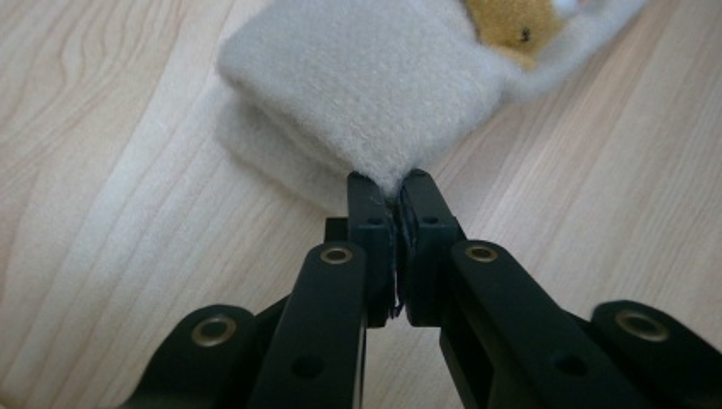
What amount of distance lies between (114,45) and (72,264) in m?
0.09

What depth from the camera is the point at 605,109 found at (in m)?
0.16

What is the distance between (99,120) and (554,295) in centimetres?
18.7

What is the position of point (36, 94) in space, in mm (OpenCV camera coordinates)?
(-122, -41, 138)

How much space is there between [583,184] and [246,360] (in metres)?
0.15

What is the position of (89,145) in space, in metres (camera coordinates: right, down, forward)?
(-0.101, -0.022, 0.136)

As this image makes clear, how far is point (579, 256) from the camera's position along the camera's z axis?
14.8 cm

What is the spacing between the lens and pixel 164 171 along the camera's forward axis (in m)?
0.14

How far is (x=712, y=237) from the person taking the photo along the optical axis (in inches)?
6.12

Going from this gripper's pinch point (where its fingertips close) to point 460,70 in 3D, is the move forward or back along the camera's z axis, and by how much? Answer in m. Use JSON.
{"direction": "forward", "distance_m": 0.021}

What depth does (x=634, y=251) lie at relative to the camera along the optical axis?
0.15 meters

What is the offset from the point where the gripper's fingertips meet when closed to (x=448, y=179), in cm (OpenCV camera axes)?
(3.0, -0.5, 4.0)

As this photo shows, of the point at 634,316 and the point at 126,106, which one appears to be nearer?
the point at 634,316

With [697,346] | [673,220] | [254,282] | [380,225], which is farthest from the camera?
[673,220]

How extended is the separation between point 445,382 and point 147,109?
0.15 metres

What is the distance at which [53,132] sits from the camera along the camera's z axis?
13.6cm

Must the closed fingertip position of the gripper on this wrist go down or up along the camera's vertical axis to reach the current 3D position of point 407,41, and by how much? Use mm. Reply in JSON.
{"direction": "up", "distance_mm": 53}

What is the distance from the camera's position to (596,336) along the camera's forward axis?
6.0cm

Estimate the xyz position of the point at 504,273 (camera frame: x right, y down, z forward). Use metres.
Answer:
(0.027, 0.013, 0.070)

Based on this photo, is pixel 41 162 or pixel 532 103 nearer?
pixel 41 162

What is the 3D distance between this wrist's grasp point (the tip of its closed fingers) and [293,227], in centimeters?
4.5

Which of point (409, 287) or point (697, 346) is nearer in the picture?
point (697, 346)

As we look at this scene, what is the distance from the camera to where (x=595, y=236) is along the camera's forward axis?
0.493 ft

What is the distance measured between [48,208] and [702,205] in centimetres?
26.0

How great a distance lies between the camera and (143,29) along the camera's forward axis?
14.7 cm

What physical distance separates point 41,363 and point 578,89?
230 mm

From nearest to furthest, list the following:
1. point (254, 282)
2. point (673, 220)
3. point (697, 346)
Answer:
point (697, 346) < point (254, 282) < point (673, 220)
